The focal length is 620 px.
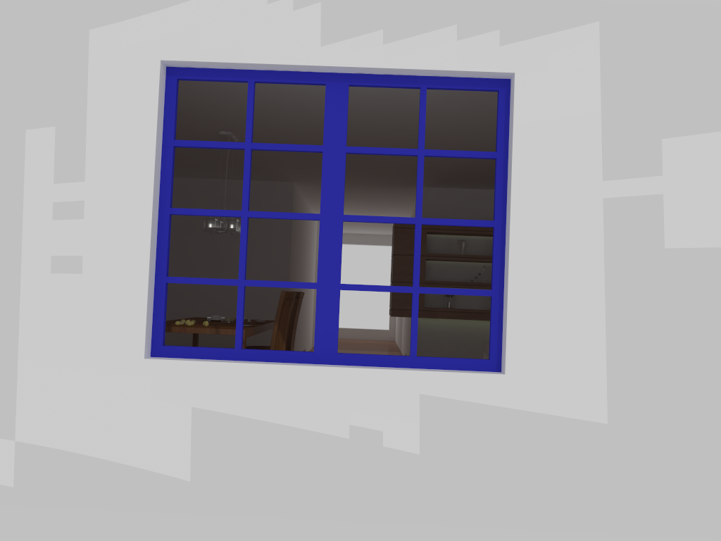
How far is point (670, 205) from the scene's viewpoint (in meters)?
2.94

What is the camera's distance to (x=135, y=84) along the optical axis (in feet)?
9.85

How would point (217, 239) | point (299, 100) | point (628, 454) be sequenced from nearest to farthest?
1. point (628, 454)
2. point (299, 100)
3. point (217, 239)

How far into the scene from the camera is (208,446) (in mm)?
2928

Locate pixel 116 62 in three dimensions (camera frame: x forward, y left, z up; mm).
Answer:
(3008, 1175, 1002)

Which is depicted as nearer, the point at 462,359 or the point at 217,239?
the point at 462,359

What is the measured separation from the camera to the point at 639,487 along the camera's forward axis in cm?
289

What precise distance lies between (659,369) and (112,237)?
8.69ft

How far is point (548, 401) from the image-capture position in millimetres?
2914

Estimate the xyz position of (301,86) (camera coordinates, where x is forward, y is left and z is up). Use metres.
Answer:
(4.38, 0.41, 1.29)

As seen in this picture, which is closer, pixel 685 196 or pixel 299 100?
pixel 685 196

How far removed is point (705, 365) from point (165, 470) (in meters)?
2.57

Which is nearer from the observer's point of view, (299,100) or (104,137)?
(104,137)

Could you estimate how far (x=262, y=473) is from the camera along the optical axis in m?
2.92

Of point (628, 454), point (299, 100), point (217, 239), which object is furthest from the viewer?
point (217, 239)

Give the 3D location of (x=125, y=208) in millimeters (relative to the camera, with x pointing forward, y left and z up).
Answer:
(2978, 1120, 297)

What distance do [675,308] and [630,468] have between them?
30.3 inches

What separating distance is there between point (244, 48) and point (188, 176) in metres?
5.40

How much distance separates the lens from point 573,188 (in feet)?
9.68

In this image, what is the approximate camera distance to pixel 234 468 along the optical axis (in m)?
2.92

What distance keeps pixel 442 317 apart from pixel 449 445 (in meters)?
4.88

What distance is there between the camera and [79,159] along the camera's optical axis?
2990 mm

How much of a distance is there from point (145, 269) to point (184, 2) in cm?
130
